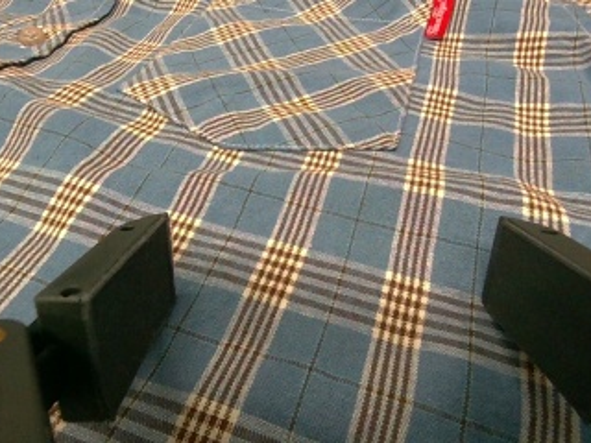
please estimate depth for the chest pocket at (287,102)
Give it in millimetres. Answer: 154 millimetres
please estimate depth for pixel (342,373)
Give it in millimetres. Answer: 90 millimetres
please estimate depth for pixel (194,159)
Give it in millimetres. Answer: 137 millimetres
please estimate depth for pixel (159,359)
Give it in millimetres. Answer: 92 millimetres
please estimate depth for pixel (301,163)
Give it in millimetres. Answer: 136 millimetres
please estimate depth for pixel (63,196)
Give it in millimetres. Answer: 123 millimetres
